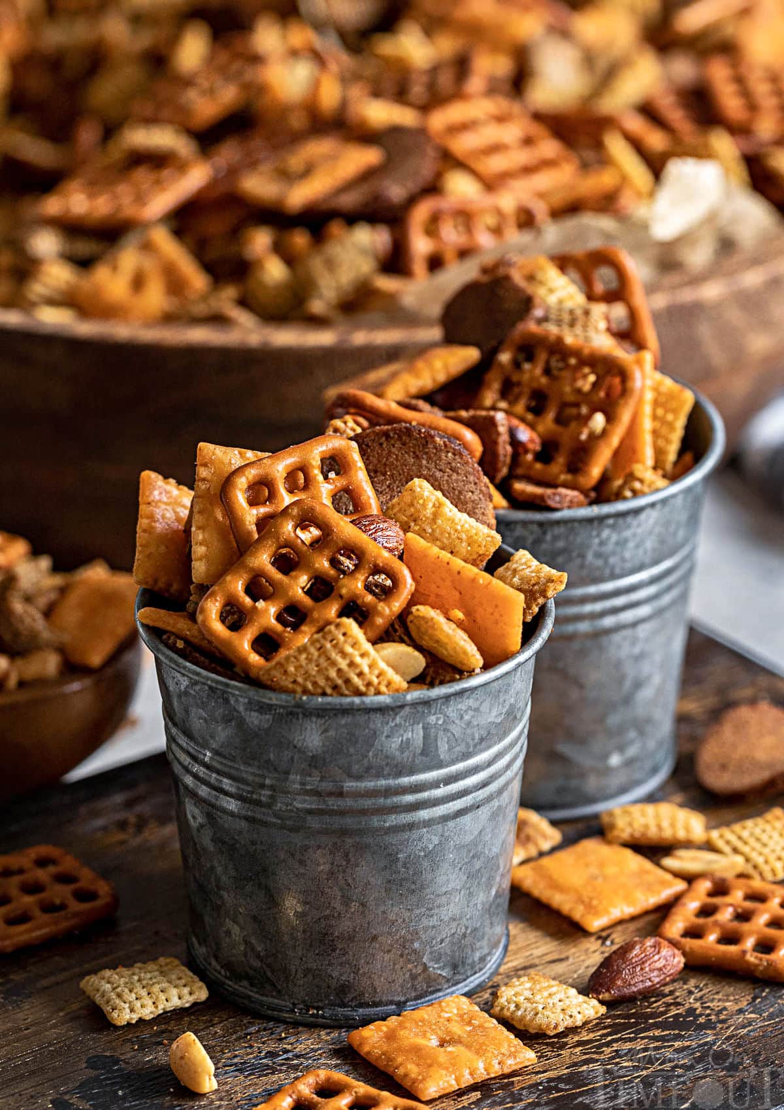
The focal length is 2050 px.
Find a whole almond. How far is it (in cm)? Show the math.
Location: (636, 969)
Opposite edges: (588, 990), (679, 952)
Apparent size = √((679 − 588)² + (990 − 952)²) = 99 px
Physical size ≈ 2.0 cm
Depth = focal length × physical size ÷ apparent size = 2050 × 2.0 ÷ 99 = 41.4 cm
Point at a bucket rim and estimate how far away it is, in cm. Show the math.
Location: (338, 701)
Opposite edges: (155, 661), (538, 650)
Apparent size = √((538 − 155)² + (661 − 650)²) = 383 px
Physical size ≈ 7.0 cm
Depth = focal length × physical size ÷ apparent size = 2050 × 7.0 ÷ 383 = 37.5 cm
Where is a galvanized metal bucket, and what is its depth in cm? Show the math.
Location: (348, 834)
Opposite edges: (189, 887), (518, 777)
Apparent size = √((518 − 189)² + (887 − 777)²) = 347 px
Physical size ≈ 6.7 cm
Depth = focal length × physical size ÷ apparent size = 2050 × 6.7 ÷ 347 = 39.6 cm
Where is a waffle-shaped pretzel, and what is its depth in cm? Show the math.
Location: (300, 588)
Opposite edges: (201, 627), (387, 552)
Apparent size = √((387 − 201)² + (627 − 552)²) = 201 px
Physical size ≈ 3.7 cm
Depth = focal length × physical size ÷ apparent size = 2050 × 3.7 ÷ 201 = 37.7 cm
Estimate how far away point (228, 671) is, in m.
0.383
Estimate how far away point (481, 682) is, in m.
0.377
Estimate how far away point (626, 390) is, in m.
0.445
